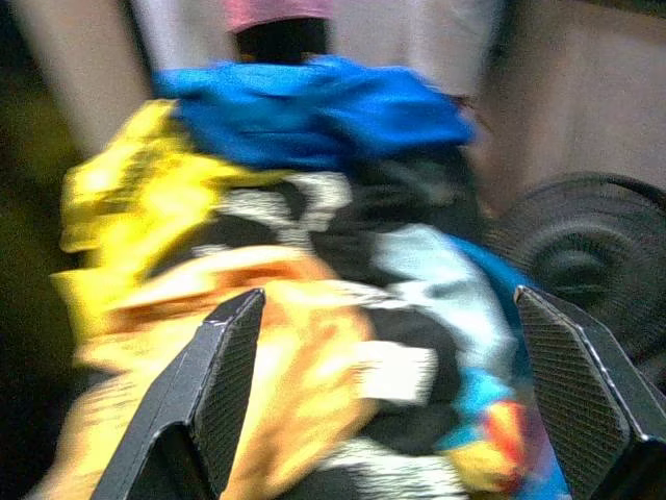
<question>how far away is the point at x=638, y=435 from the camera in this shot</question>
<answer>~6.5 centimetres</answer>
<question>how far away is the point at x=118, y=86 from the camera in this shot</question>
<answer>~89.0 centimetres</answer>
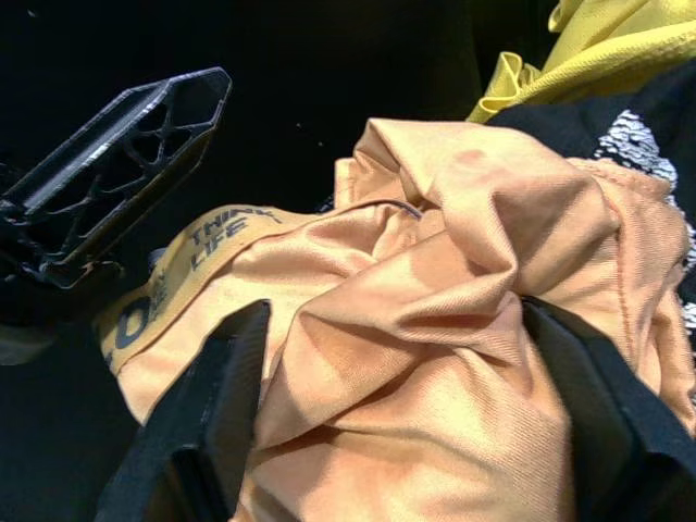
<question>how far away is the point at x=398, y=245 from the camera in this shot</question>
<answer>~12.1 centimetres</answer>
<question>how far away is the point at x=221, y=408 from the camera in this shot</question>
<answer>~7.5 centimetres</answer>
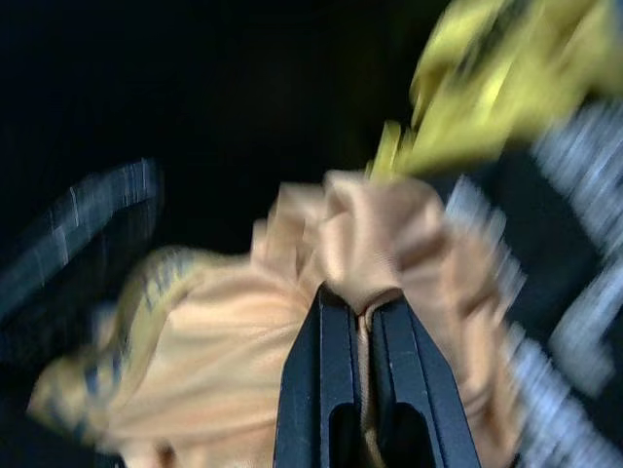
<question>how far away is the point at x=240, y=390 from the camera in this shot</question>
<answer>~10.8 centimetres</answer>
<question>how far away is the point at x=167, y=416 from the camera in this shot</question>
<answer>~11.4 centimetres</answer>
